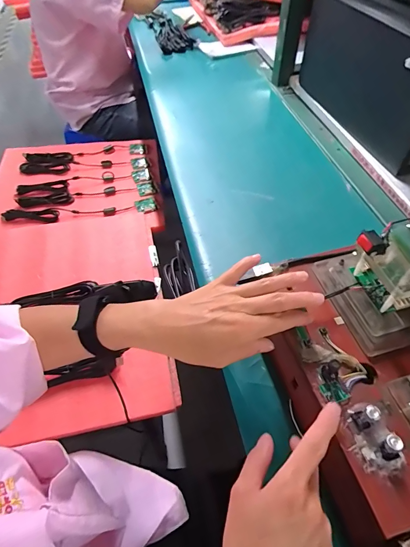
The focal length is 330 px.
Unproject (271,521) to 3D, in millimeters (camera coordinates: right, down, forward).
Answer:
(44, 165, 219)

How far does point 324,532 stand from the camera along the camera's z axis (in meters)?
0.222

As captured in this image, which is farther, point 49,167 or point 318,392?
point 49,167

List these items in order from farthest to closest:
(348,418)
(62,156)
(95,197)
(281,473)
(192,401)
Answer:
1. (62,156)
2. (95,197)
3. (192,401)
4. (348,418)
5. (281,473)

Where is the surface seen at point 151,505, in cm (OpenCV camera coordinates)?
(-7.2, 31.2, 44.3)

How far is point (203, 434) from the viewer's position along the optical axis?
0.678m

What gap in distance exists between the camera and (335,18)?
2.170 feet

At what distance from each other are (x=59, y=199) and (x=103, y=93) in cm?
47.8

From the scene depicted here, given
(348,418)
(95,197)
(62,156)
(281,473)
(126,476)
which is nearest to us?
(281,473)

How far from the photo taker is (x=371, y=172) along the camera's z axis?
590 mm

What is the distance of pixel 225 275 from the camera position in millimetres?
307

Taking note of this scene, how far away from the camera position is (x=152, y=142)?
1.163m

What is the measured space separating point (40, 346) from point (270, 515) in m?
0.248

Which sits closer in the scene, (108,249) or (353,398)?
(353,398)

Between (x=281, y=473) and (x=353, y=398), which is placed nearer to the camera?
(x=281, y=473)

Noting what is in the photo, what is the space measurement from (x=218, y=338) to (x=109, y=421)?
33.4cm

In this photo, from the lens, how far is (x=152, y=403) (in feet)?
1.696

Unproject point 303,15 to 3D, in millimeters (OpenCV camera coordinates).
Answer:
(221, -576, 736)

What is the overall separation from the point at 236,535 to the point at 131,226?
1.965ft

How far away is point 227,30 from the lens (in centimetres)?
100.5

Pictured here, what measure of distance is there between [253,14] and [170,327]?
1078 mm

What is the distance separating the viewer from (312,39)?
0.722m

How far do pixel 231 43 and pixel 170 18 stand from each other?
34.2 cm
